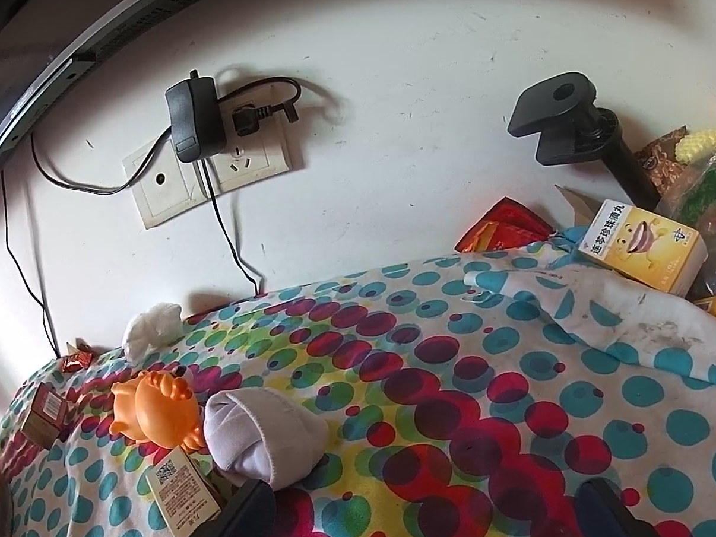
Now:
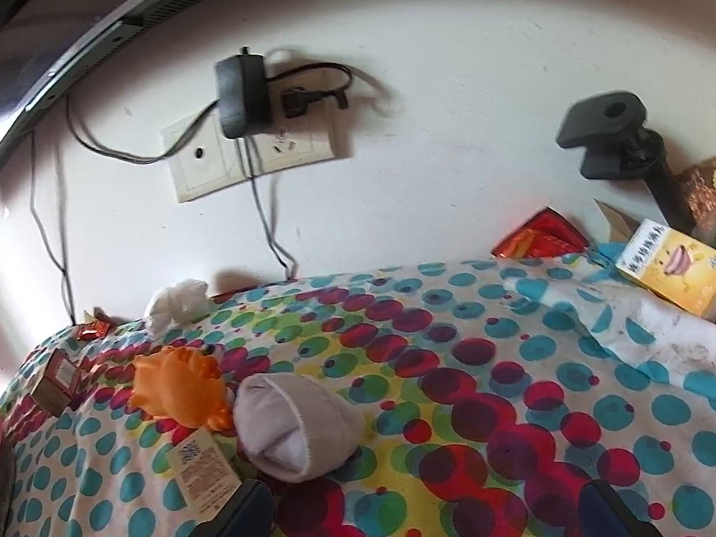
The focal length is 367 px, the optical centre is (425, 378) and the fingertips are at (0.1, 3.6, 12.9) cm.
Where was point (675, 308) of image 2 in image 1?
[640, 287]
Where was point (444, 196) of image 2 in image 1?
[402, 197]
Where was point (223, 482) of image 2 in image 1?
[196, 498]
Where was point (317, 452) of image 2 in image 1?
[281, 463]
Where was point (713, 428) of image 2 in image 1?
[688, 406]
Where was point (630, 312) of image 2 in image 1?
[593, 295]
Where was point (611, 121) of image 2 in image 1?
[559, 103]
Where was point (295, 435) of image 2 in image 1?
[259, 448]
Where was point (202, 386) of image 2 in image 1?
[176, 407]
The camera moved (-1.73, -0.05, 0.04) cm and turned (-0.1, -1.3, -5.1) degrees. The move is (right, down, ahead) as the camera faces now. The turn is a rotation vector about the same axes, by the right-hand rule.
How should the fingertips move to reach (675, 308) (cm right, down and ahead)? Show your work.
In image 1: (640, 287)
Lens distortion: too large to triangulate
Depth by eye ≈ 19.4 cm
Right of the camera ≈ 16.2 cm
Down from the camera ≈ -4.5 cm
Offset = (right, down, depth) - fingertips = (16.2, -4.5, 19.4) - (0.1, 3.6, 12.9) = (16.1, -8.1, 6.5) cm
Is that point where the fingertips would close? no
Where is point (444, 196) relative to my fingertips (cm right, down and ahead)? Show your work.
In image 1: (402, 197)
Lens distortion: too large to triangulate
Depth by eye ≈ 30.4 cm
Right of the camera ≈ 1.7 cm
Down from the camera ≈ -16.5 cm
Offset = (right, down, depth) - fingertips = (1.7, -16.5, 30.4) - (0.1, 3.6, 12.9) = (1.6, -20.1, 17.5) cm
Is that point where the fingertips would close? no
